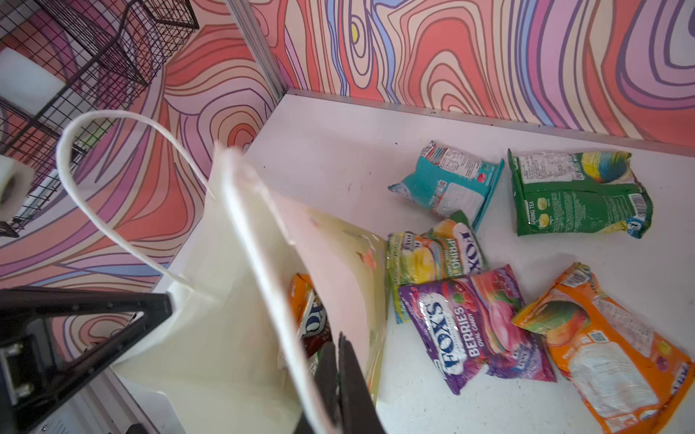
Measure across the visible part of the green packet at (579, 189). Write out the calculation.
Actual size ≈ 12.2 cm
Edge pixels: (579, 232), (580, 152)
Apparent size = √((580 - 579)² + (232 - 152)²) = 80 px
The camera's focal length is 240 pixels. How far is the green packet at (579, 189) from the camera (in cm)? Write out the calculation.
Depth = focal length · actual size / apparent size = 240 · 12.2 / 80 = 36.6 cm
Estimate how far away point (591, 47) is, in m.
0.35
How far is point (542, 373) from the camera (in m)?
0.27
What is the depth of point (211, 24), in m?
0.53
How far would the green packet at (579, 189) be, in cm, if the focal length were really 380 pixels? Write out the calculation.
Depth = focal length · actual size / apparent size = 380 · 12.2 / 80 = 58.0 cm
